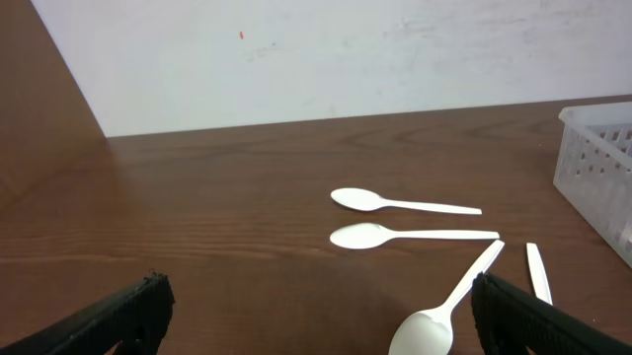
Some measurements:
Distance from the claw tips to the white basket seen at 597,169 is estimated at 32.4 centimeters.
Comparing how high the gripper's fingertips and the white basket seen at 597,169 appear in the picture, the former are lower.
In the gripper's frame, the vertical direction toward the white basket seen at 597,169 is down.
